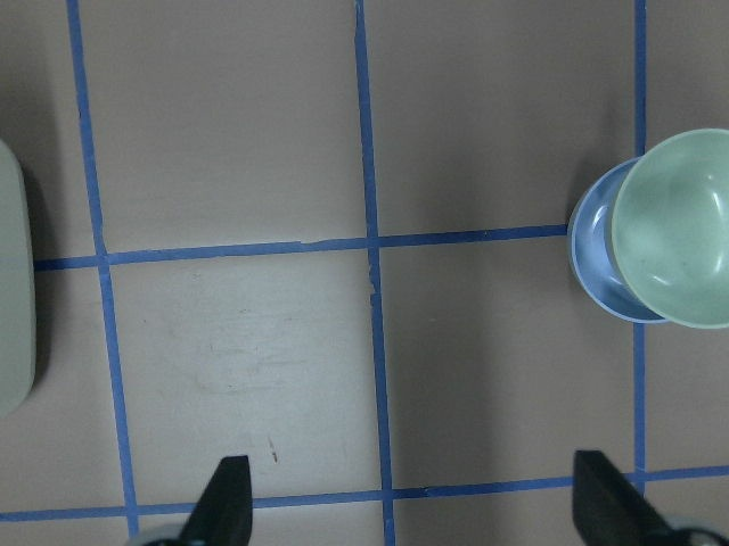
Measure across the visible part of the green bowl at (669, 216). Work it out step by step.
Real size ~ 13.5 cm
Edge pixels: (668, 139), (668, 317)
Apparent size = 317 - 139 = 178 px
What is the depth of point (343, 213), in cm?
47.0
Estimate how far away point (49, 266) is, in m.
0.471
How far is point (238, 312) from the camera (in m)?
0.479
